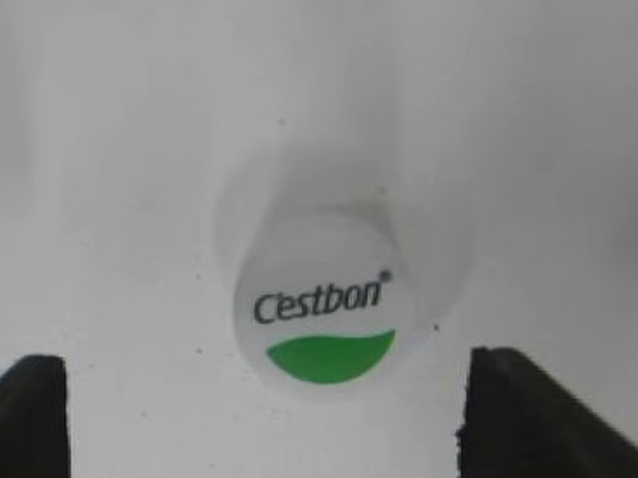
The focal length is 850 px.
- Less than 2.1 inches from the camera: is that where point <295, 269> is? (yes/no)
- No.
- Point to the cap, then give the depth in inches.
- <326, 309>, 5 inches
- distance camera point <321, 279>
Answer in inches. No need to be exact.
- Approximately 5 inches.
